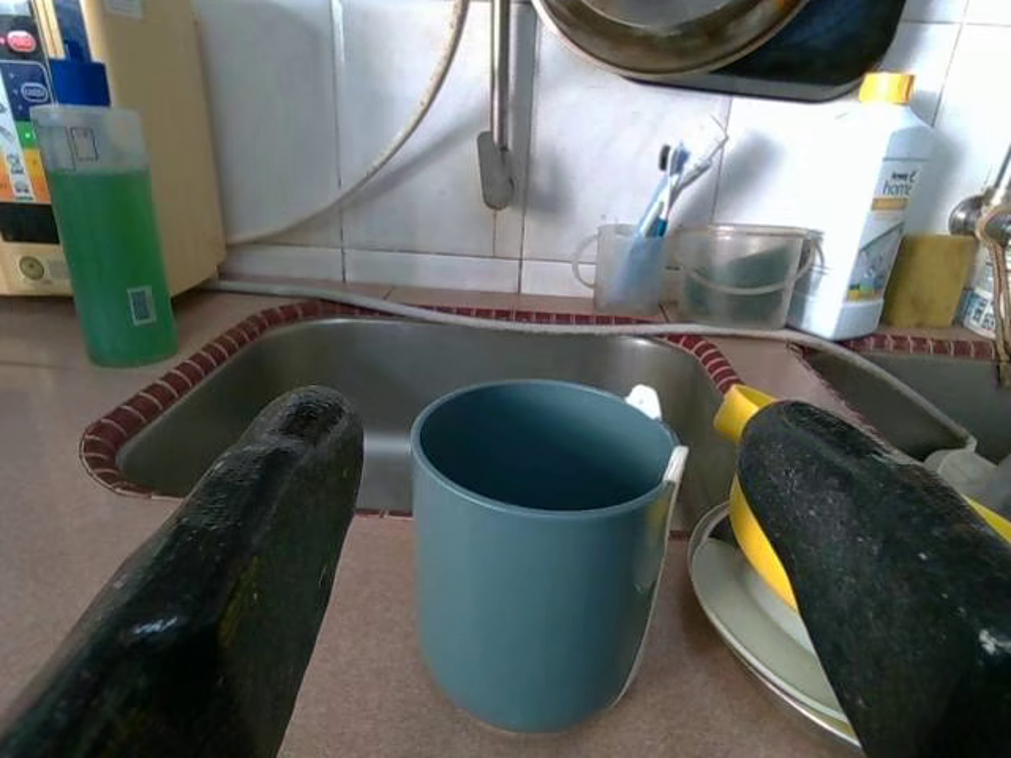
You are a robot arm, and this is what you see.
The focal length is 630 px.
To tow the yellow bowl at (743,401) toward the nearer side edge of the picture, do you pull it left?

No.

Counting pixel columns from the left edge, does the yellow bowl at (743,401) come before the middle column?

No.

